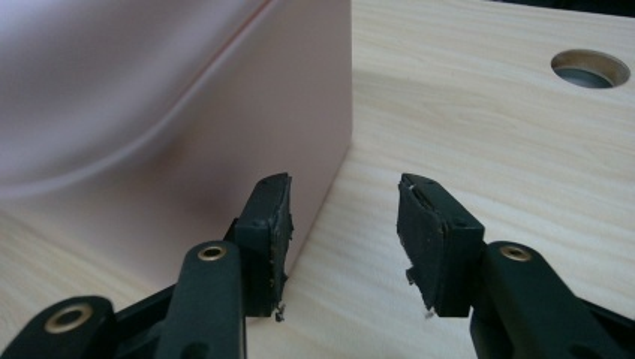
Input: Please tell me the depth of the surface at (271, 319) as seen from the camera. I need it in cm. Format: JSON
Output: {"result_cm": 16.1}
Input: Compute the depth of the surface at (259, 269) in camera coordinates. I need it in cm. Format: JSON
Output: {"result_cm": 7.5}
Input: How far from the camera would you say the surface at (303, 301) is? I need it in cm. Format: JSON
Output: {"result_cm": 16.4}
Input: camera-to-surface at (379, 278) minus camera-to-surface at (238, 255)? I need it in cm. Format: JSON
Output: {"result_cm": 9.7}
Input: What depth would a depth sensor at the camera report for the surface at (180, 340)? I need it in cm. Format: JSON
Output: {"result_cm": 4.8}
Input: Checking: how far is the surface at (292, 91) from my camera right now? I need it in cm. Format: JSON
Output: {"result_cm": 12.3}
